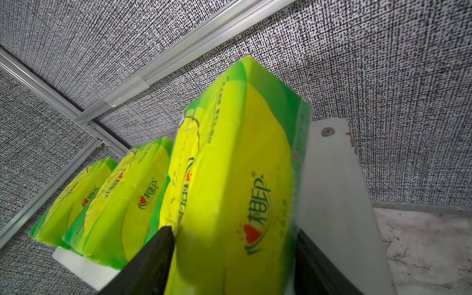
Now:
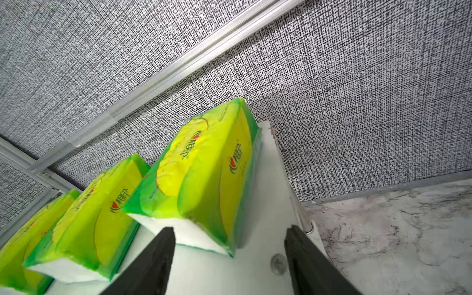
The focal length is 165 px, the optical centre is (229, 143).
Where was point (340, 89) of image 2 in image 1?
[467, 72]
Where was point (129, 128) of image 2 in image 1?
[162, 92]
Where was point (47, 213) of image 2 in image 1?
[86, 177]
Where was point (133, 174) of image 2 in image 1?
[163, 162]
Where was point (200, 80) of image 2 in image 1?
[247, 41]
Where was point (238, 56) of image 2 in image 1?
[310, 8]
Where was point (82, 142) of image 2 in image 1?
[117, 103]
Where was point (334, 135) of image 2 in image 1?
[422, 134]
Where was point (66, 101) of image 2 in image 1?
[99, 56]
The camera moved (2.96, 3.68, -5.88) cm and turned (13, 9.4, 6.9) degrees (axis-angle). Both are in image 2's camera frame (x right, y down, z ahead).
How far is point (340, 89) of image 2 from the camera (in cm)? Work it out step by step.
Match in image 1: (467, 72)
Lens distortion: small, but non-square pixels can throw off triangulation
Depth ≈ 32.1 cm
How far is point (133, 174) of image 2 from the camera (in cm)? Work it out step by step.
Match in image 1: (163, 162)
Lens distortion: small
Without the rotation = (163, 162) rotated by (-13, -9.4, -6.9) degrees = (129, 216)
Shift in y = 216 − 174 = 42 px
Pixels from centre = 216 − 143 = 73 px
Depth = (focal length × move down − pixels from centre × move ahead) / shift = (165 × 3.68 − 73 × (-5.88)) / 42 = (607.2 − (-429.24)) / 42 = 1036.44 / 42 = 24.7 cm
